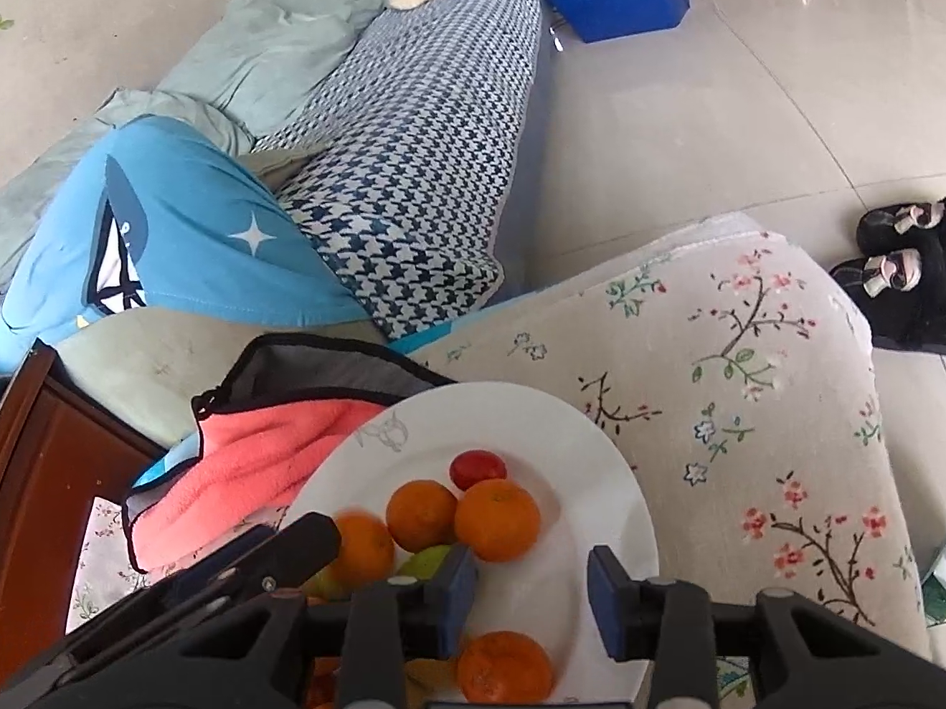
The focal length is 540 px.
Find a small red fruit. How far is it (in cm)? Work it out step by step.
Pixel: (478, 468)
Endpoints: (449, 476), (503, 459)
Span in pixels = sqrt((503 - 449)**2 + (476 - 459)**2) = 57 px
True span ~ 2.4 cm
Depth = focal length * true span / span in pixels = 540 * 2.4 / 57 = 22.7 cm
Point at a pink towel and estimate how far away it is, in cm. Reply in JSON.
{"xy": [261, 467], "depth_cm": 30.8}
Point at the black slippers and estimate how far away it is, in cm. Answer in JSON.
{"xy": [935, 273], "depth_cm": 41.7}
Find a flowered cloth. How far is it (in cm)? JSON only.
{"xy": [749, 381], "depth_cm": 20.4}
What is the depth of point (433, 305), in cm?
46.2
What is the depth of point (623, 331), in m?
0.25
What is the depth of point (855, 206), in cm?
60.1
